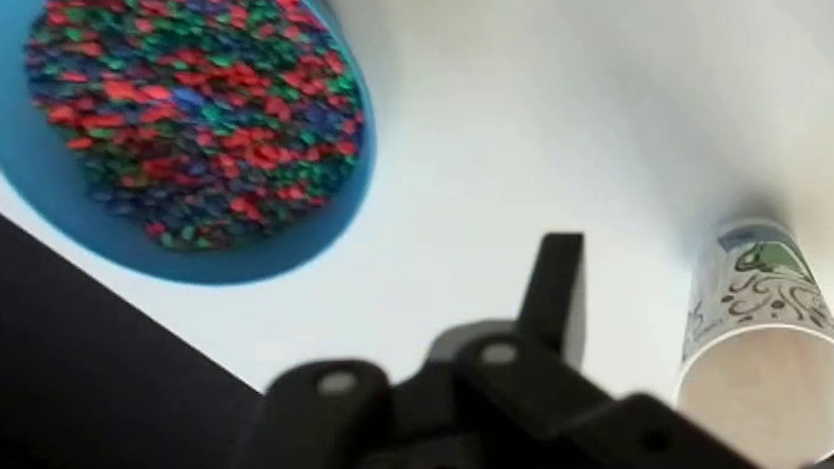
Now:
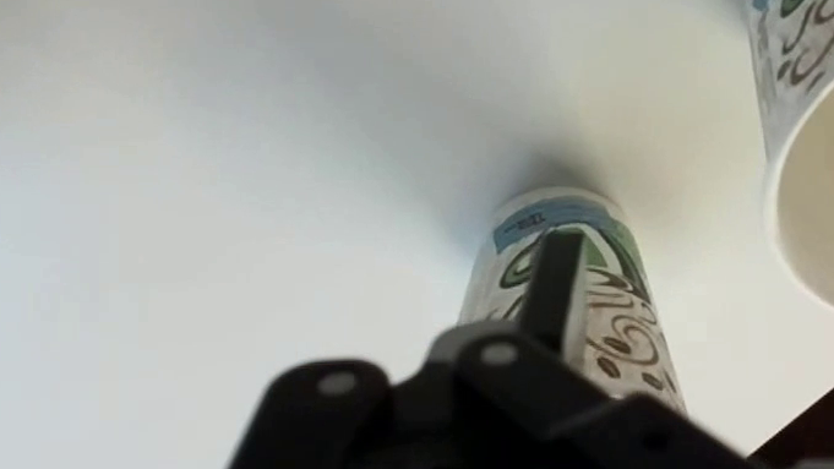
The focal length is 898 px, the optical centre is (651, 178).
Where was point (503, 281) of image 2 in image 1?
[737, 269]
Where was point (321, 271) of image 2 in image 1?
[586, 252]
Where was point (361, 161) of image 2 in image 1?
[638, 180]
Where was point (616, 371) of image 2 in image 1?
[822, 326]
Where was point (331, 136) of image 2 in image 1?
[624, 161]
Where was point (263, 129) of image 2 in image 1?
[584, 149]
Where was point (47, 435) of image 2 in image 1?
[355, 343]
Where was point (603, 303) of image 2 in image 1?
[807, 289]
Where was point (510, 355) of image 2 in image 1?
on the gripper
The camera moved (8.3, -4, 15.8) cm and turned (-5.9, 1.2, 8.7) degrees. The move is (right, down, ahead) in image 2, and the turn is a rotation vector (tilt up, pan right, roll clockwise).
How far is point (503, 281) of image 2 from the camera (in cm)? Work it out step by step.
In image 1: (737, 269)
Lens distortion: small
With the camera's turn undone = (737, 269) rotated by (5.9, -1.2, -8.7) degrees = (723, 164)
Parallax in x = 723 - 503 = 220 px
Pixels from centre = 723 - 651 = 72 px
Depth = (focal length × move right - pixels from centre × move ahead) / parallax = (898 × 8.3 - 72 × 15.8) / 220 = (7453.4 - 1137.6) / 220 = 6315.8 / 220 = 28.7 cm
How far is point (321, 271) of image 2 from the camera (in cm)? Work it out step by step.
In image 1: (586, 252)
Lens distortion: small
With the camera's turn undone = (586, 252) rotated by (5.9, -1.2, -8.7) degrees = (572, 170)
Parallax in x = 572 - 321 = 251 px
Pixels from centre = 572 - 651 = -79 px
Depth = (focal length × move right - pixels from centre × move ahead) / parallax = (898 × 8.3 - (-79) × 15.8) / 251 = (7453.4 - (-1248.2)) / 251 = 8701.6 / 251 = 34.7 cm
